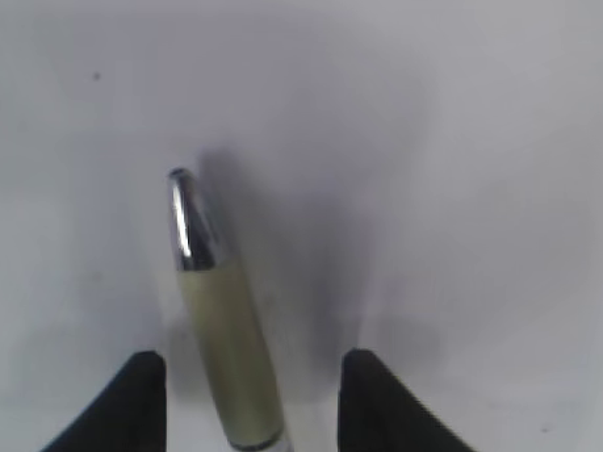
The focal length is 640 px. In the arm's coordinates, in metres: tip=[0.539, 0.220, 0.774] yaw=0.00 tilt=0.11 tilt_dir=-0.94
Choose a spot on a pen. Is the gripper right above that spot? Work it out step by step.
Pen: at (216, 316)
Spot straight below the gripper: (254, 398)
Gap right in the picture ≈ -0.006 m
Gap up in the picture ≈ 0.020 m
Picture right, in the arm's axes = (cos(yaw), sin(yaw)) = (cos(0.00), sin(0.00)) = (1.000, 0.000)
Picture up, in the arm's axes = (-sin(yaw), cos(yaw)) = (0.000, 1.000)
Move = gap right · picture right + gap up · picture up = -0.006 · (1.000, 0.000) + 0.020 · (0.000, 1.000) = (-0.006, 0.020) m
Goal = tip + move = (0.539, 0.220) + (-0.006, 0.020) = (0.533, 0.240) m
Distance to move = √((-0.006)² + 0.020²) = 0.021 m
Lined up (within 0.02 m)? 0.021 ≥ 0.02, so no
